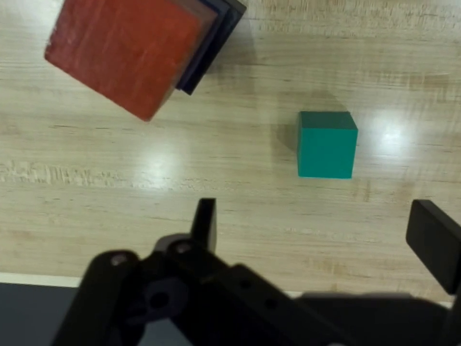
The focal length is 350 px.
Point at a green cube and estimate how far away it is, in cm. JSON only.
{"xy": [327, 151], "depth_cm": 28.6}
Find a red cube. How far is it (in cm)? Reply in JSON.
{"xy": [126, 53], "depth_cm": 14.0}
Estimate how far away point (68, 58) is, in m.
0.142
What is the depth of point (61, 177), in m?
0.368
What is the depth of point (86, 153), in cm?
35.3
